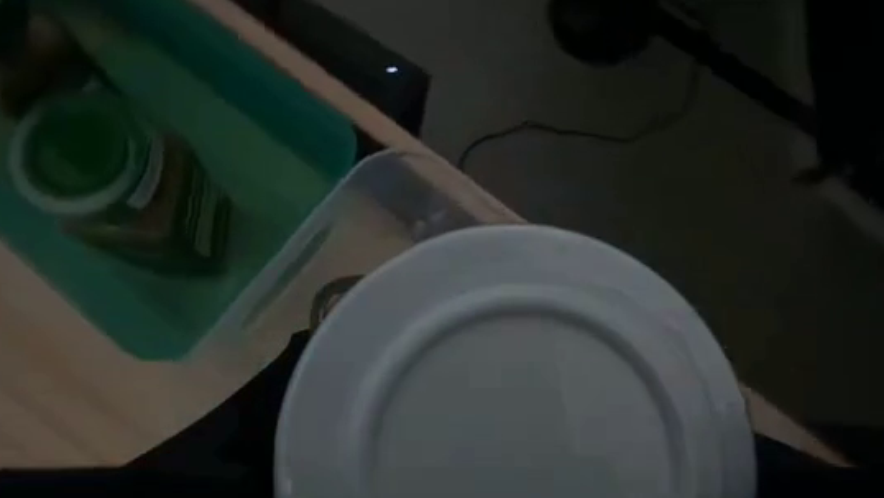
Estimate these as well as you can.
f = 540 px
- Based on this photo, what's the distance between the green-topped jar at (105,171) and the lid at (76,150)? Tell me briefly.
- roughly 0.5 in
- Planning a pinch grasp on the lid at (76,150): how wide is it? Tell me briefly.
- Roughly 1.6 in.
